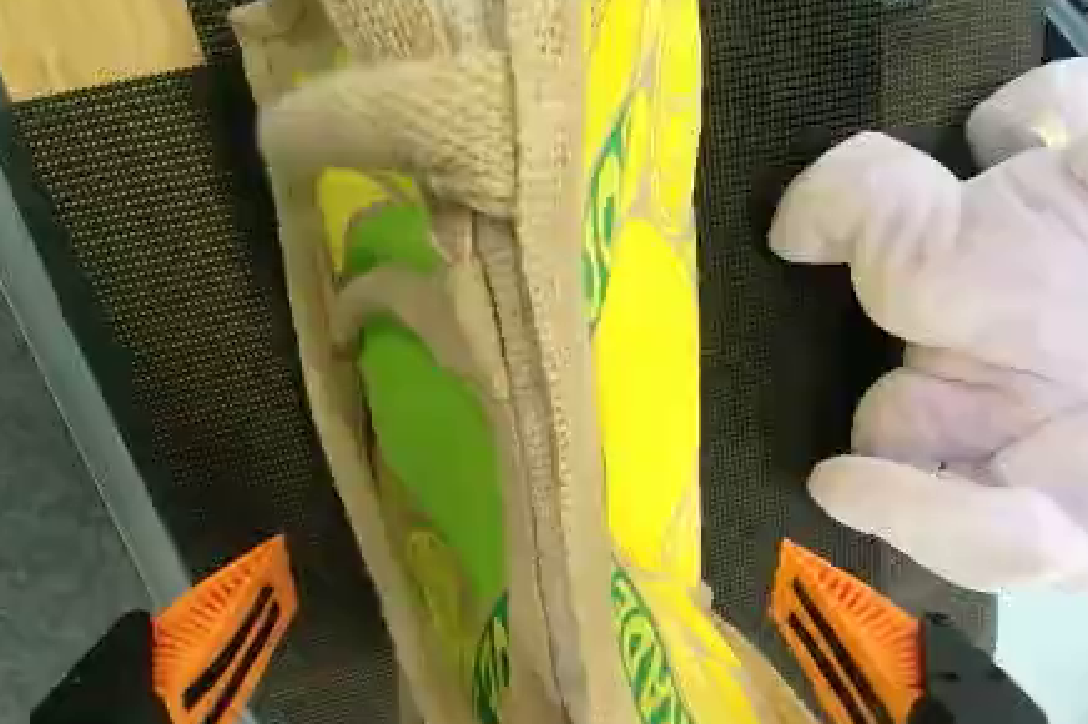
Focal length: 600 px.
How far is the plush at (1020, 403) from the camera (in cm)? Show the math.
True size: about 22.3 cm
Edges: (957, 179), (1072, 587)
Size in the image = sqrt((1072 - 957)^2 + (587 - 179)^2) = 424 px
Distance from the camera = focal length * true size / size in the image = 600 * 22.3 / 424 = 31.6 cm
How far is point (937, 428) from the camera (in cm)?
36.7
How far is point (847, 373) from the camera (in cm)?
43.6
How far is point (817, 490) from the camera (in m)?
0.420
